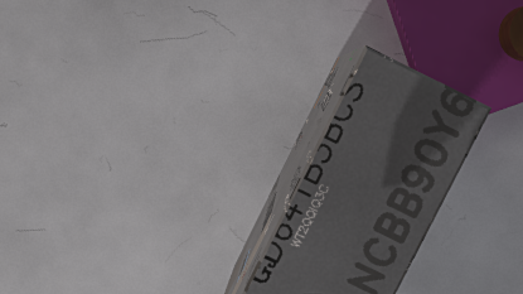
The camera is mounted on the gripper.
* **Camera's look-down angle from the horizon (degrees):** 82°
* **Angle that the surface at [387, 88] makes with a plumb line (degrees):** 90°
